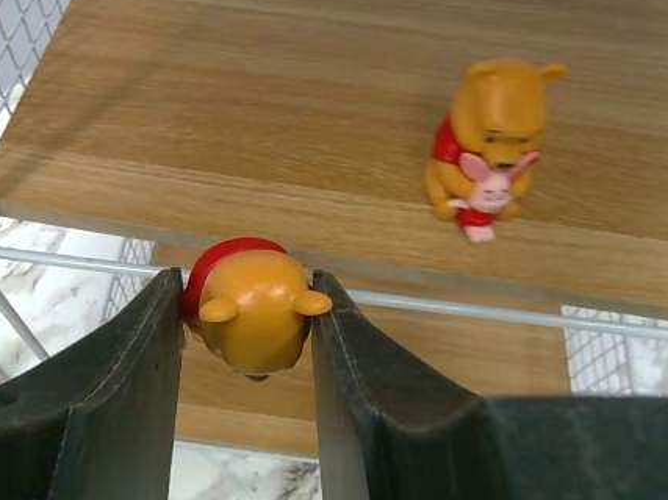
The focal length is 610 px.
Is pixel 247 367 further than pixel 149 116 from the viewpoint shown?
No

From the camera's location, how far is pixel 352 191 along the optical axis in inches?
7.34

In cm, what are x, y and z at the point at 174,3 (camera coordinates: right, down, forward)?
(-5.9, -9.2, 21.7)

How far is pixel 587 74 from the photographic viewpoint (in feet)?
0.72

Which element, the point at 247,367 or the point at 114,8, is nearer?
the point at 247,367

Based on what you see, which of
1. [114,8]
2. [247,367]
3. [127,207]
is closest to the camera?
[247,367]

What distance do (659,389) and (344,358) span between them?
42.4cm

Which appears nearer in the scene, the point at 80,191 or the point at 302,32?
the point at 80,191

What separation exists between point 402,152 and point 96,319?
296 mm

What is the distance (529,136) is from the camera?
15.7cm

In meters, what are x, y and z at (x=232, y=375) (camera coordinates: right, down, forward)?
(-0.066, 0.081, 0.396)

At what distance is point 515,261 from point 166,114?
11.6 centimetres

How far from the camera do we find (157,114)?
192 millimetres

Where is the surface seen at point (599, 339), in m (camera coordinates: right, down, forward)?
(0.187, 0.063, 0.456)

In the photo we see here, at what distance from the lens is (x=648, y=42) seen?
0.763ft

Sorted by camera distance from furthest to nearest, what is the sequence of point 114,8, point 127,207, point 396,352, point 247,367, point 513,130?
point 114,8, point 127,207, point 513,130, point 247,367, point 396,352

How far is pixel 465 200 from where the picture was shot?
6.93 inches

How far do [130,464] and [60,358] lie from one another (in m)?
0.02

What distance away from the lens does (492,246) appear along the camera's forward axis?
0.18m

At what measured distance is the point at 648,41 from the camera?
233 millimetres

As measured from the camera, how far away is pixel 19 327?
0.22 m

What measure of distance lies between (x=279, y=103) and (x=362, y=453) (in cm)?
15.5

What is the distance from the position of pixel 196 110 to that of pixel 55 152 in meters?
0.05
